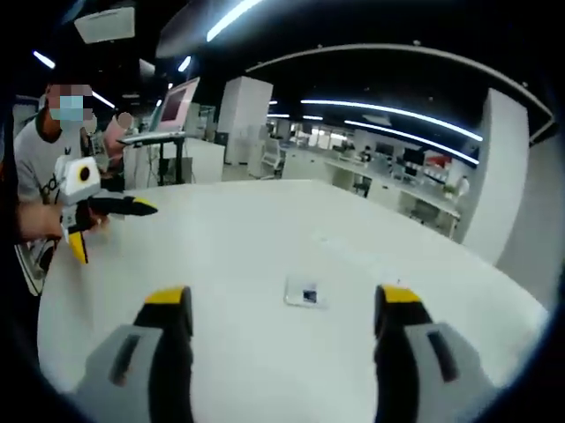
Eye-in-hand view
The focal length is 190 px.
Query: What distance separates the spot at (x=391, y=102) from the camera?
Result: It's about 319.0 cm away.
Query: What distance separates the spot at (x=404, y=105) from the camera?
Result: It's about 299.6 cm away.
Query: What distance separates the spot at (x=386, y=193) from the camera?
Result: It's about 192.9 cm away.
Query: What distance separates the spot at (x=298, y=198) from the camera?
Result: It's about 68.1 cm away.
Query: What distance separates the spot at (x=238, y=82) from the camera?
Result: It's about 381.5 cm away.
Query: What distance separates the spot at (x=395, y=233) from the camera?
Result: It's about 53.9 cm away.
